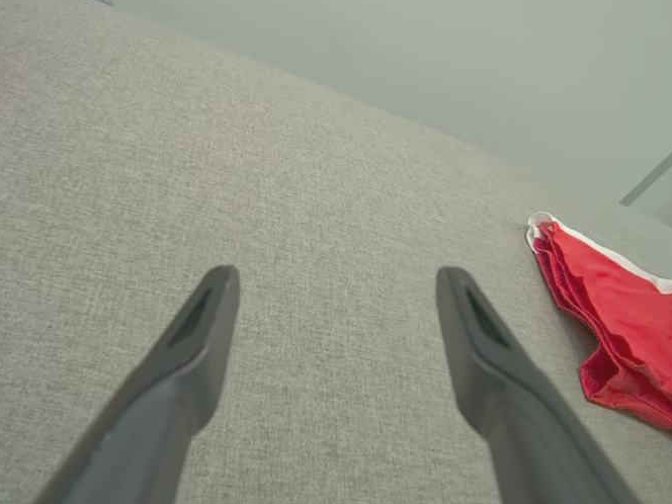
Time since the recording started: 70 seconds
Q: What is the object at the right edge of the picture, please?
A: A crumpled red and white cloth item
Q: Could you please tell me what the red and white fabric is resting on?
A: It is resting on a grey, flecked surface.
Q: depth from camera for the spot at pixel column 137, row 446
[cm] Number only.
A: 6.3
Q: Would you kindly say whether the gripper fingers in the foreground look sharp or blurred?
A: Somewhat blurred
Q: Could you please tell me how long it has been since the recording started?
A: It has been 70 seconds since the recording started.
